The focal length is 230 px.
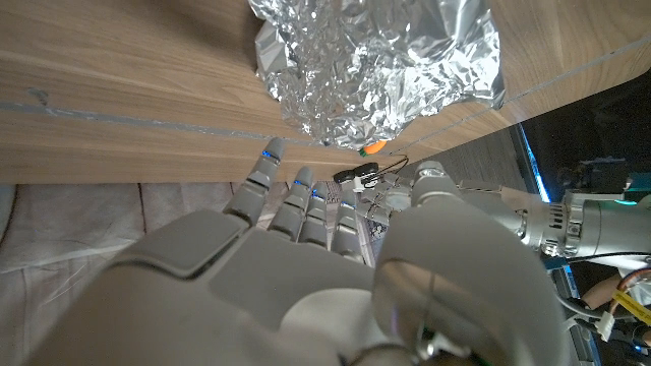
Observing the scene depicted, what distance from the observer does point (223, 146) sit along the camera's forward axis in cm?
38.7

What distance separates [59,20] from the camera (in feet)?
0.519

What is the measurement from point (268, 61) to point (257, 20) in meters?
0.030

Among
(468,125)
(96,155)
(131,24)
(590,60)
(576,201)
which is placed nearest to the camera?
(131,24)

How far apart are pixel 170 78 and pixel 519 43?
1.420 feet

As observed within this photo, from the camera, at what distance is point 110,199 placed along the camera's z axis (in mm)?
441

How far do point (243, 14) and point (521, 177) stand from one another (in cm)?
218.5

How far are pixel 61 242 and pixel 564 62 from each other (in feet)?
2.959

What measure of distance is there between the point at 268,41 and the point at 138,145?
0.907ft

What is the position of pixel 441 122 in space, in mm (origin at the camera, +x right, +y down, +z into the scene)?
(251, -142, 505)

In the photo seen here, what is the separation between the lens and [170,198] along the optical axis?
499 mm

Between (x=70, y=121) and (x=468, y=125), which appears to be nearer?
(x=70, y=121)

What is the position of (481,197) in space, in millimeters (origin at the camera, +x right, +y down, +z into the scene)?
(177, 7, 262)

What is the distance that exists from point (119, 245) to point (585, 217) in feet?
2.221

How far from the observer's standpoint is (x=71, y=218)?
0.404m

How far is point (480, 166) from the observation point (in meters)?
1.823

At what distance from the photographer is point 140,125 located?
287 mm

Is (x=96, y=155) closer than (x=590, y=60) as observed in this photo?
Yes

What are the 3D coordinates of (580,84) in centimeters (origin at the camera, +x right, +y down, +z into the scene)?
(54.0, -21.1, 48.7)

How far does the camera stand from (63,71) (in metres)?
0.194

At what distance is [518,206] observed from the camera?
237 mm

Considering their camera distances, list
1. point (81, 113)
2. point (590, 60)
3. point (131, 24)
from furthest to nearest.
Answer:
point (590, 60) > point (81, 113) > point (131, 24)

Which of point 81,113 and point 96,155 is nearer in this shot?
point 81,113
